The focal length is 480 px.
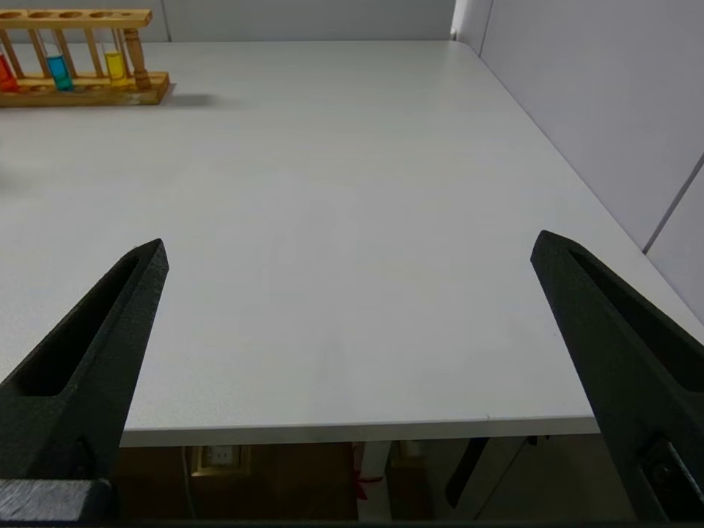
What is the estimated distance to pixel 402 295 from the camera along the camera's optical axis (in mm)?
299

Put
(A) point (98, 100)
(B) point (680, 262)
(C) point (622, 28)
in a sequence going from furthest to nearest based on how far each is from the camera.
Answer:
(A) point (98, 100)
(C) point (622, 28)
(B) point (680, 262)

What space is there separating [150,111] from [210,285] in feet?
0.95

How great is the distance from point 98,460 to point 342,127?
43.2 cm

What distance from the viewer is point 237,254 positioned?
1.049ft

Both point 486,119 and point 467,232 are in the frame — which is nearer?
point 467,232

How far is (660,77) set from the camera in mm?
340

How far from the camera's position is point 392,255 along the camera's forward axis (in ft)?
1.08

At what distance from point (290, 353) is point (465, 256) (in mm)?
143

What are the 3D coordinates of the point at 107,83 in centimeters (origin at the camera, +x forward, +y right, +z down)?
(50.3, -26.9, -19.8)

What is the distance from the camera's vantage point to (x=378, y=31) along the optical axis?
26.82 inches

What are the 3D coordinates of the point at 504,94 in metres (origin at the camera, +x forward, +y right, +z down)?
(0.561, 0.172, -0.193)

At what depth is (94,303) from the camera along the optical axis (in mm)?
95

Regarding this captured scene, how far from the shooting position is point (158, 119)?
474 millimetres

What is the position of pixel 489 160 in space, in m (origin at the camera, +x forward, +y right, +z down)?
(0.441, 0.122, -0.093)

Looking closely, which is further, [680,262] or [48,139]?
[48,139]

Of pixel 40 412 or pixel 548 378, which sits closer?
pixel 40 412

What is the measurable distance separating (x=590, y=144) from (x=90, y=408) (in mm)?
435

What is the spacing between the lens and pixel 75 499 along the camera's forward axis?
0.06 meters

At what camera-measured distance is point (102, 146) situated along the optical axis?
429 millimetres

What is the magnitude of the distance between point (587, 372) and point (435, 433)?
147mm

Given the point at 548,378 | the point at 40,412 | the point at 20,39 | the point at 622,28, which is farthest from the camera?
the point at 20,39
